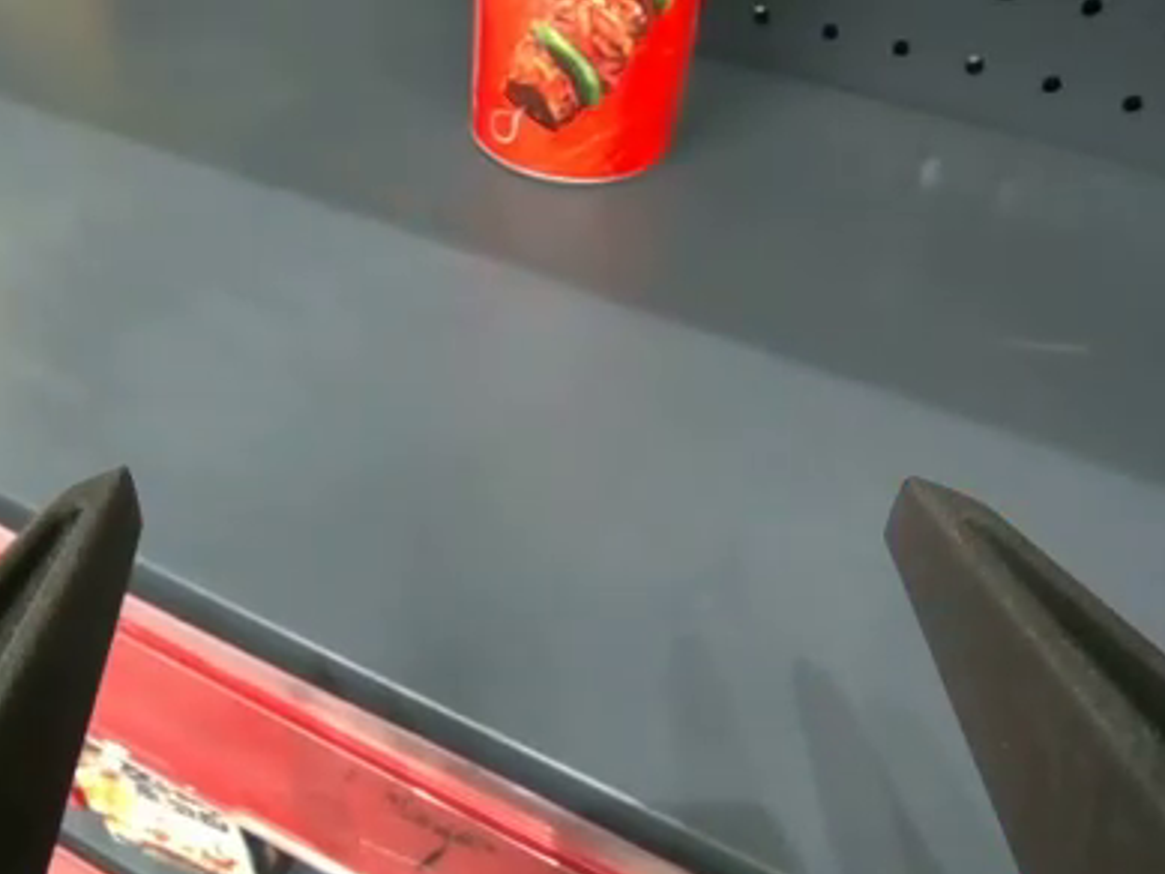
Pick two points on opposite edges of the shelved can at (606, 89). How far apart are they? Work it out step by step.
Physical span: about 6.5 cm
Edge pixels: (474, 89), (681, 89)
Span in the image = 681 - 474 = 207 px
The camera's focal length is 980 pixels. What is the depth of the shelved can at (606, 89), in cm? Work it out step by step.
Distance = focal length * physical span / span in the image = 980 * 6.5 / 207 = 30.8 cm
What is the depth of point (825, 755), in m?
0.201
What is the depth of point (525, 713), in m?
0.208
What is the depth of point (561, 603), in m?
0.223
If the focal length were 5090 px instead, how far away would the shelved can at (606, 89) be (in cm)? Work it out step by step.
Distance = focal length * physical span / span in the image = 5090 * 6.5 / 207 = 159.8 cm
